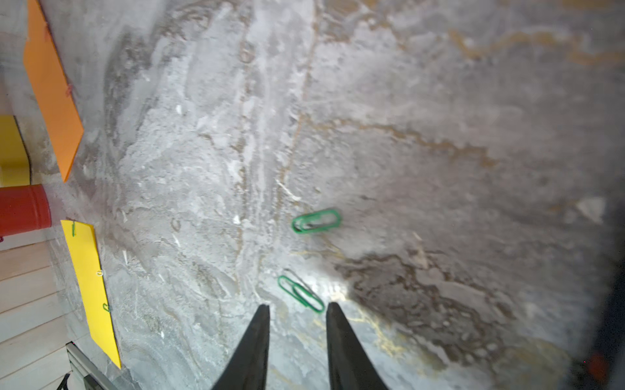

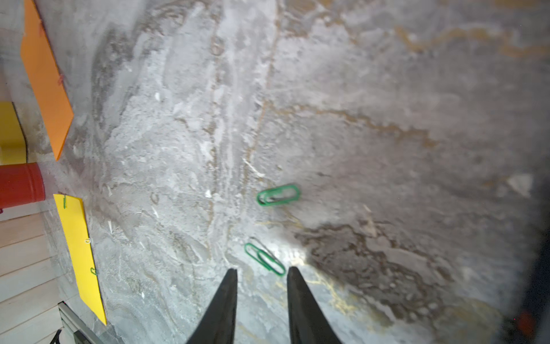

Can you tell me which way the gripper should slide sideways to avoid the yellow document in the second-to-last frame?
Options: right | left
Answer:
right
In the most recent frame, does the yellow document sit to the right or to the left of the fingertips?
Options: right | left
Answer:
left
